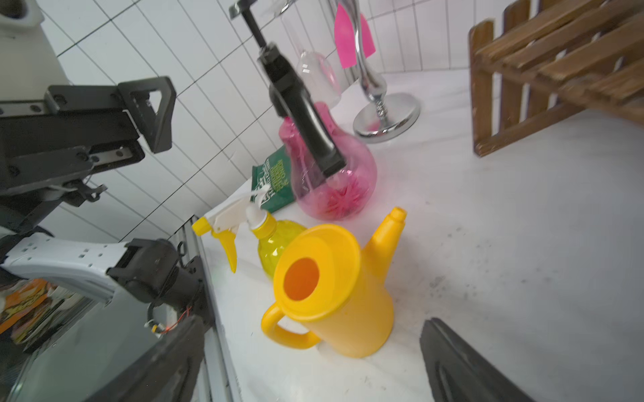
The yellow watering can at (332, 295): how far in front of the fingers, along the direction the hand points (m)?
0.076 meters
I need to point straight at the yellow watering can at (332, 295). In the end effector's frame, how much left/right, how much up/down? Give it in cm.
right 1.5 centimeters; down 6.5 centimeters
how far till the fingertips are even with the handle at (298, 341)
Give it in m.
0.102 meters
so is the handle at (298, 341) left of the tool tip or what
yes
